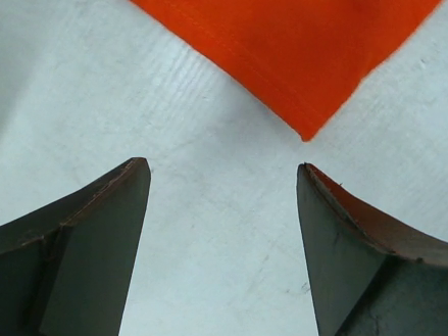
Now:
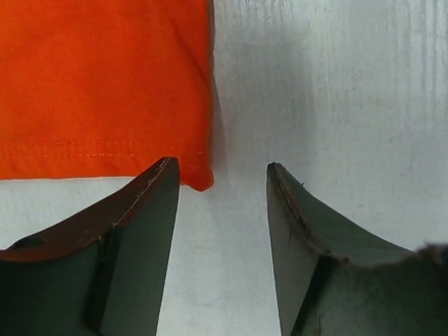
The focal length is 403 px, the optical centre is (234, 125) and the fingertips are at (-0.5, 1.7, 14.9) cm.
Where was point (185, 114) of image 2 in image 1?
[329, 88]
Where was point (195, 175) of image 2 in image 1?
[306, 128]
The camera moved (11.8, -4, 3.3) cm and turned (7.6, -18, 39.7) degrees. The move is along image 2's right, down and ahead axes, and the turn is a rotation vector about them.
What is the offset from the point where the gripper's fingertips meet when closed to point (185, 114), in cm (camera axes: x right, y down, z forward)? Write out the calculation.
In image 1: (329, 88)
Lens distortion: small
With the camera's turn undone = (329, 88) rotated by (-7.6, 18, -39.7) degrees = (430, 34)
Parallax in x = 430 - 185 = 245 px
Pixels from centre = 430 - 234 = 196 px
Depth = (focal length · move right - pixels from centre · move ahead) / parallax = (403 · 11.8 - 196 · 3.3) / 245 = (4755.4 - 646.8) / 245 = 4108.6 / 245 = 16.8 cm
Right of the camera = (x - centre x) · depth / focal length = (185 - 234) · 16.8 / 403 = -2.0 cm
Down from the camera = (y - centre y) · depth / focal length = (114 - 125) · 16.8 / 403 = -0.5 cm
From the fingertips = (right, down, depth) - fingertips = (-2.0, -0.5, 16.8) - (-0.5, 1.7, 14.9) = (-1.5, -2.2, 1.9) cm
If I closed now, would that point be between the fingertips? no
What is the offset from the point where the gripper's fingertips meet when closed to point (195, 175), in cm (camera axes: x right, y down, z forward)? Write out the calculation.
In image 1: (306, 128)
Lens distortion: small
With the camera's turn undone = (306, 128) rotated by (-7.6, 18, -39.7) degrees = (441, 83)
Parallax in x = 441 - 195 = 246 px
Pixels from centre = 441 - 234 = 207 px
Depth = (focal length · move right - pixels from centre · move ahead) / parallax = (403 · 11.8 - 207 · 3.3) / 246 = (4755.4 - 683.1) / 246 = 4072.3 / 246 = 16.6 cm
Right of the camera = (x - centre x) · depth / focal length = (195 - 234) · 16.6 / 403 = -1.6 cm
Down from the camera = (y - centre y) · depth / focal length = (175 - 125) · 16.6 / 403 = 2.1 cm
From the fingertips = (right, down, depth) - fingertips = (-1.6, 2.1, 16.6) - (-0.5, 1.7, 14.9) = (-1.1, 0.4, 1.7) cm
If I closed now, would that point be between the fingertips? maybe
